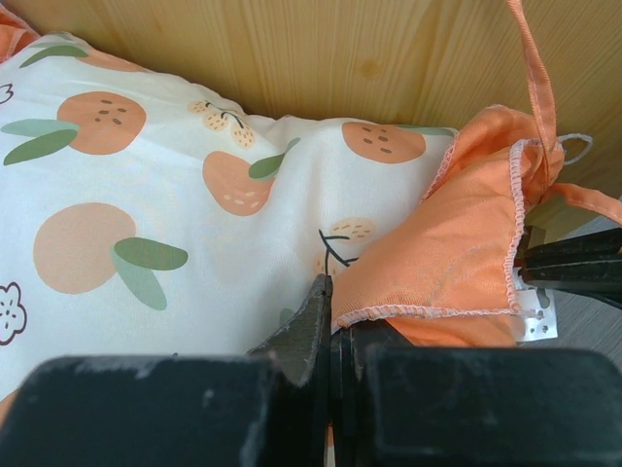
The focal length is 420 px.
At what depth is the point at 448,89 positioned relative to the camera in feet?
0.608

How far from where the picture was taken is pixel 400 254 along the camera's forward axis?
0.371ft

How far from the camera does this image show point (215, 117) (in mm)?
210

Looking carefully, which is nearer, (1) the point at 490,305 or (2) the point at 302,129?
(1) the point at 490,305

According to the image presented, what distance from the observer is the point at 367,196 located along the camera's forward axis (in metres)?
0.170

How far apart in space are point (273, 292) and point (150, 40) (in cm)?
18.6

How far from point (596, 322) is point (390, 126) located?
0.906ft

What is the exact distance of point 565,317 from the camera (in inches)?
13.07

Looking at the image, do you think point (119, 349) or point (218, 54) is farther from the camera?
point (218, 54)

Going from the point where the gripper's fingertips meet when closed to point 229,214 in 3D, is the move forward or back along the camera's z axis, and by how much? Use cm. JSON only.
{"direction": "forward", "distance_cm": 2.5}

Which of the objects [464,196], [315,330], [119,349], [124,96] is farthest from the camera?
[124,96]

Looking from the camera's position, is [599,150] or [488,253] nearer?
[488,253]

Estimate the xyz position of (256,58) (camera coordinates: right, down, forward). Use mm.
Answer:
(-29, -93, 227)

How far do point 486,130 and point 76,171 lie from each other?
162 mm

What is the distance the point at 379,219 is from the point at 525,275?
0.206ft

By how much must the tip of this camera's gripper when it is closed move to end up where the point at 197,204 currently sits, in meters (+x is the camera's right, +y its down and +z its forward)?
(-0.055, -0.030, 0.025)

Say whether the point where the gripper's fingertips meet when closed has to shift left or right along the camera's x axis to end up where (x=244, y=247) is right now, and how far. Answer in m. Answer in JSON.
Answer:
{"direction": "left", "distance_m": 0.035}

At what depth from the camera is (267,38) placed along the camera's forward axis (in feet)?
0.687

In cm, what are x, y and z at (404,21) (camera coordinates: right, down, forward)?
(3.8, -8.5, 16.6)

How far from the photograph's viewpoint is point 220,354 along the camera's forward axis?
5.77 inches

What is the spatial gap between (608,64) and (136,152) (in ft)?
0.611

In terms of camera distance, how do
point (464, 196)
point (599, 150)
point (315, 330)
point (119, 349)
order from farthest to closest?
1. point (599, 150)
2. point (119, 349)
3. point (464, 196)
4. point (315, 330)

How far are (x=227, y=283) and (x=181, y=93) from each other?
0.384 feet

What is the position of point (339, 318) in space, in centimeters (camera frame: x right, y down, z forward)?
(0.7, 2.1, 10.3)

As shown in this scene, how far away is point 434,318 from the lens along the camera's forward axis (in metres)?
0.106

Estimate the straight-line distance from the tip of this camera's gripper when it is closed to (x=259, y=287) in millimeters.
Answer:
29

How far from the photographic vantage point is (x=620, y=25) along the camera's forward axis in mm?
127
